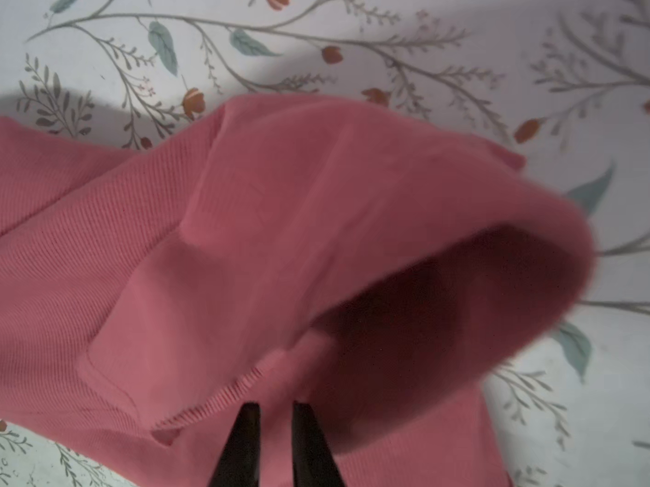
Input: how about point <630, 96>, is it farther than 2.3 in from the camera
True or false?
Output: true
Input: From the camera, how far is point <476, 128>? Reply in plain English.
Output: 4.8 in.
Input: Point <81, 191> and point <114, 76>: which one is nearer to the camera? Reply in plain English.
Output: Point <81, 191>, by the look of it.
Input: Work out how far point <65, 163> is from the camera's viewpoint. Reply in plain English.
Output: That's 4.6 in.
